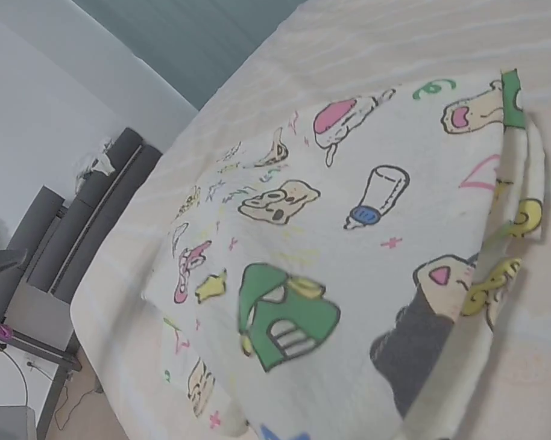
range to the point at (529, 265):
104 millimetres
range the point at (545, 268) to the point at (29, 277):
2285 millimetres
greater camera distance (the point at (173, 55), the point at (94, 278)):
the point at (173, 55)
